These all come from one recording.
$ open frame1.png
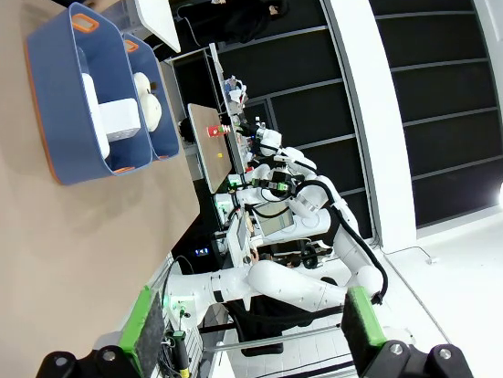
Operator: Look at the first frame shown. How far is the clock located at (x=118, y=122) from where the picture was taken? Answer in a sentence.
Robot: Seen from the camera, the clock located at (x=118, y=122) lies at a depth of 49 centimeters.
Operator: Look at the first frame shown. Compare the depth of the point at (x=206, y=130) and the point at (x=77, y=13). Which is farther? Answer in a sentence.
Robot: Comparing how far the point at (x=206, y=130) and the point at (x=77, y=13) are from the camera, the farther is the point at (x=206, y=130).
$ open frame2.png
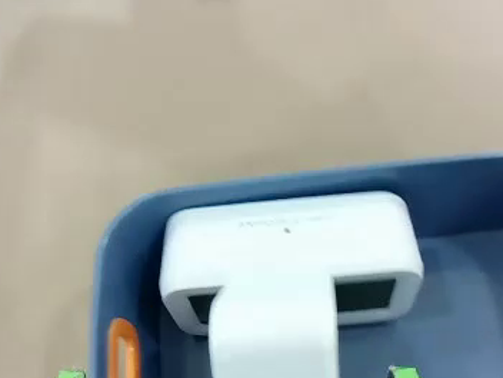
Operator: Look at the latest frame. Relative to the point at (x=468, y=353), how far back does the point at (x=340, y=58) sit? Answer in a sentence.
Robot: From the viewpoint, the point at (x=340, y=58) is farther than the point at (x=468, y=353) by approximately 15 centimeters.
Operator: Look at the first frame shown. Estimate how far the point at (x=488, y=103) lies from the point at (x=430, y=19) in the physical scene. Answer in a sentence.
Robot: The distance of the point at (x=430, y=19) from the point at (x=488, y=103) is about 143 centimeters.
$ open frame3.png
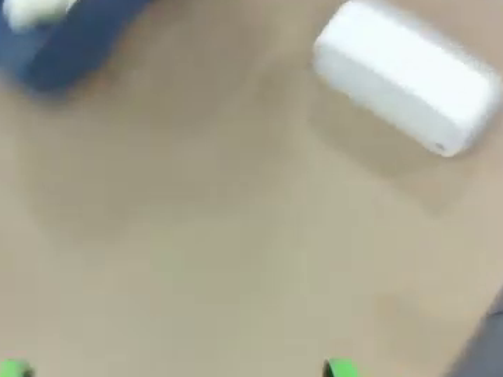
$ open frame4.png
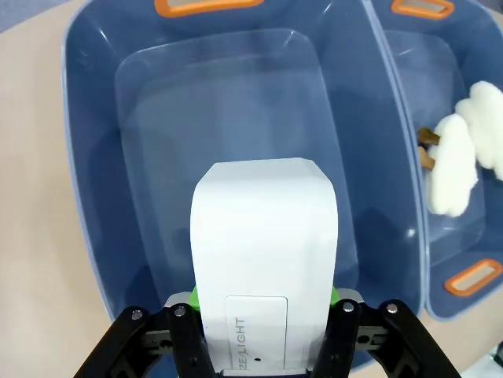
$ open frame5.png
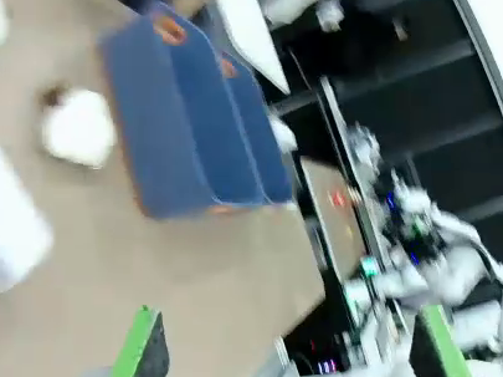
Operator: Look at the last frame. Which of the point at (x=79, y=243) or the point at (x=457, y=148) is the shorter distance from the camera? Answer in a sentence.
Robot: Comparing how far the point at (x=79, y=243) and the point at (x=457, y=148) are from the camera, the nearer is the point at (x=79, y=243).
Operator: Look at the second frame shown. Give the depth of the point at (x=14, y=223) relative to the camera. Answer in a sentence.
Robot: The distance from the camera to the point at (x=14, y=223) is 39 centimeters.
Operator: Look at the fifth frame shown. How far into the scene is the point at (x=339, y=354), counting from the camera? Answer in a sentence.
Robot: The range from the camera to the point at (x=339, y=354) is 211 centimeters.
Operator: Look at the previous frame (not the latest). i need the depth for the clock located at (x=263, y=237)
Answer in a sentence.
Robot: The clock located at (x=263, y=237) lies at roughly 9 centimeters from the camera.
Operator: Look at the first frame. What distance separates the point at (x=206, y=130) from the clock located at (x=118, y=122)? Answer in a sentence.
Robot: The distance of the point at (x=206, y=130) from the clock located at (x=118, y=122) is about 187 centimeters.
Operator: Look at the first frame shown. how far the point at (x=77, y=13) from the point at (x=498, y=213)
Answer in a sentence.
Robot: The point at (x=498, y=213) lies at a distance from the point at (x=77, y=13) of about 557 centimeters.
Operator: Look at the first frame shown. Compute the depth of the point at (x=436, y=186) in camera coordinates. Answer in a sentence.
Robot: The point at (x=436, y=186) has a depth from the camera of 417 centimeters.
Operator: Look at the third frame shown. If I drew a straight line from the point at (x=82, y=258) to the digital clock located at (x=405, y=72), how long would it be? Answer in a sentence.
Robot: The distance from the point at (x=82, y=258) to the digital clock located at (x=405, y=72) is 29 centimeters.
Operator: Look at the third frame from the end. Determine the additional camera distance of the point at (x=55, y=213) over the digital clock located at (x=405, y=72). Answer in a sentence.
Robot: The camera's distance to the point at (x=55, y=213) is greater than its distance to the digital clock located at (x=405, y=72) by 8 centimeters.
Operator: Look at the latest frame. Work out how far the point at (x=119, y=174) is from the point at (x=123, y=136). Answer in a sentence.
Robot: The point at (x=123, y=136) lies at a distance from the point at (x=119, y=174) of about 5 centimeters.
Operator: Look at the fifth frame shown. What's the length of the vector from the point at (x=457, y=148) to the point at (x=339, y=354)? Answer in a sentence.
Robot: The straight-line distance between the point at (x=457, y=148) and the point at (x=339, y=354) is 290 centimeters.
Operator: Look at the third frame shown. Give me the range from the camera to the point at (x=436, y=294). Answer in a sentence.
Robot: The point at (x=436, y=294) appears at a camera distance of 37 centimeters.
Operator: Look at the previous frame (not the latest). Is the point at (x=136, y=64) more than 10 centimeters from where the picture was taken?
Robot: Yes.
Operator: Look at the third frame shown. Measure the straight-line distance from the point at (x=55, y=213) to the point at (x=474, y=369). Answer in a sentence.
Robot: In the real scene, the point at (x=55, y=213) and the point at (x=474, y=369) are separated by 102 centimeters, point to point.
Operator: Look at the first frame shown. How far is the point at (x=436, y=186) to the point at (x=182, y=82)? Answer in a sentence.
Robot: As the crow flies, the point at (x=436, y=186) to the point at (x=182, y=82) is 379 centimeters.
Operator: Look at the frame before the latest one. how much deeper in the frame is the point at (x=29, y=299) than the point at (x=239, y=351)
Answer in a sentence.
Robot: The additional distance from the camera to the point at (x=29, y=299), beyond the point at (x=239, y=351), is 12 centimeters.
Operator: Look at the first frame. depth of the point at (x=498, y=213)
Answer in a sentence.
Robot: Looking through the camera, the point at (x=498, y=213) is about 412 centimeters away.
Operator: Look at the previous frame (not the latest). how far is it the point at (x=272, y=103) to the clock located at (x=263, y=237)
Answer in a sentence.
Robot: The point at (x=272, y=103) and the clock located at (x=263, y=237) are 17 centimeters apart.
